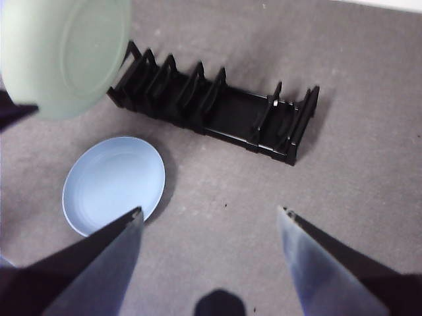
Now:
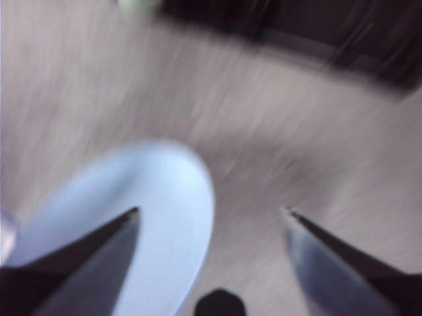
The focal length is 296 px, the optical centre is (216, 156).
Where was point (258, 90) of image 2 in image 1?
[204, 158]
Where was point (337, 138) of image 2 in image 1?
[254, 190]
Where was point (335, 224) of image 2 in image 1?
[253, 247]
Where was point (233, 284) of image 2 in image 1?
[180, 297]
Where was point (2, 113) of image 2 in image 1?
[1, 169]
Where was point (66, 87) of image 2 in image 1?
[61, 151]
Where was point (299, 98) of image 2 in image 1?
[230, 164]
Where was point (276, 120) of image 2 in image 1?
[216, 178]
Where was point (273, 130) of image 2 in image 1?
[213, 185]
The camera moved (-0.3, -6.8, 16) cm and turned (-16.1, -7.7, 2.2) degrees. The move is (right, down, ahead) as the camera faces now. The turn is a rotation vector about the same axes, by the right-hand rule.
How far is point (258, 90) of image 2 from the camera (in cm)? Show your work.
In image 1: (204, 158)
Lens distortion: small
Without the rotation = (204, 158) rotated by (16.1, 7.7, -2.2) degrees = (243, 72)
Shift in y = 72 - 90 = -18 px
Pixels from centre = 72 - 156 = -84 px
Depth = (focal length * move down - pixels from centre * move ahead) / shift = (296 * (-6.8) - (-84) * 16) / (-18) = (-2012.8 - (-1344)) / (-18) = -668.8 / (-18) = 37.2 cm
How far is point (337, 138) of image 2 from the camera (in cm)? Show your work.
In image 1: (254, 190)
Lens distortion: small
Without the rotation = (254, 190) rotated by (16.1, 7.7, -2.2) degrees = (296, 104)
Shift in x = 296 - 337 = -41 px
Pixels from centre = 296 - 216 = 80 px
Depth = (focal length * move right - pixels from centre * move ahead) / shift = (296 * (-0.3) - 80 * 16) / (-41) = (-88.8 - 1280) / (-41) = -1368.8 / (-41) = 33.4 cm
